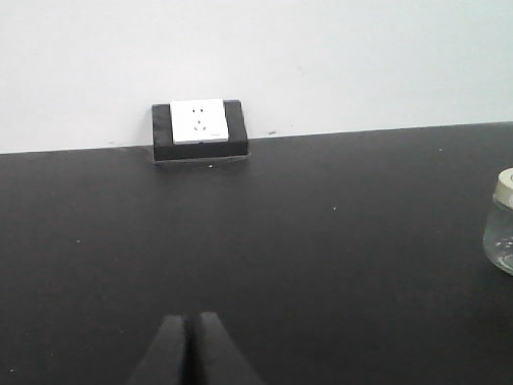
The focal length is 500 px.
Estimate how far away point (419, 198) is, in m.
0.602
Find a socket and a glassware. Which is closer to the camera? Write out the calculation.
Socket: pixel (198, 128), depth ≈ 76.7 cm
Glassware: pixel (511, 223), depth ≈ 41.6 cm
Comparison: 41.6 < 76.7
Closer: glassware
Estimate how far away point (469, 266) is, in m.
0.460
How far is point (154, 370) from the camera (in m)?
0.090
